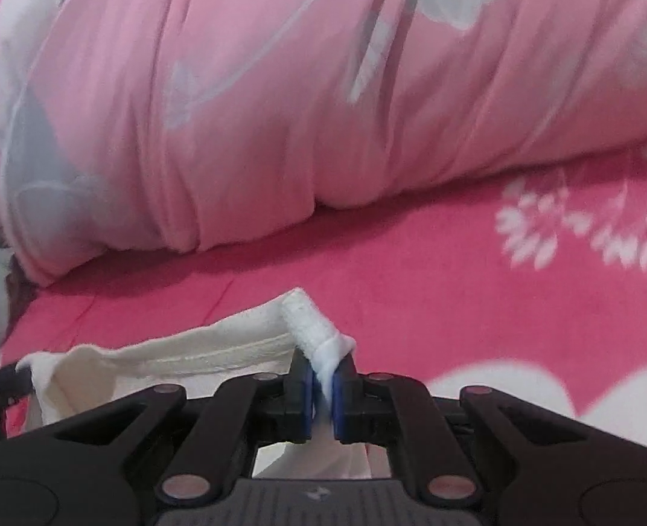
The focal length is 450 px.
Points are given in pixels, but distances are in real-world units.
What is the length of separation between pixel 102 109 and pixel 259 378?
0.713 ft

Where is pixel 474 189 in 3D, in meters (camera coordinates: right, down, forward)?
(0.099, -0.048, 0.280)

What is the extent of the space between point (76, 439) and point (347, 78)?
0.670ft

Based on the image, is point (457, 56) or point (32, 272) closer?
point (457, 56)

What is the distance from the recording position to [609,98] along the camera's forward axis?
21.5cm

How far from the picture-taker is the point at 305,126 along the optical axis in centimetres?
23.9

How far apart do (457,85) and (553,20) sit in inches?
2.60

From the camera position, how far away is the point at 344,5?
0.195 metres

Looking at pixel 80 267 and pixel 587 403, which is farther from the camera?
pixel 80 267

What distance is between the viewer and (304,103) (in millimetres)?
227

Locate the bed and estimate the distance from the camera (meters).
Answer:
[431,298], 0.251 meters

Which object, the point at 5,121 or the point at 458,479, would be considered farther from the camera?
the point at 5,121

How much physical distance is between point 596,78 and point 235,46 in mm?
201

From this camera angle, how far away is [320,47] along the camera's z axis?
0.205 meters

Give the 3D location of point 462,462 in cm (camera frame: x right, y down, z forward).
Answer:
(2.2, 3.1, 6.3)

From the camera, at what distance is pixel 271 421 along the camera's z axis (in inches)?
3.53

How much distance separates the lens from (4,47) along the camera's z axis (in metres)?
0.235

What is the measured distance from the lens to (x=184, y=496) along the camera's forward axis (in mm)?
55
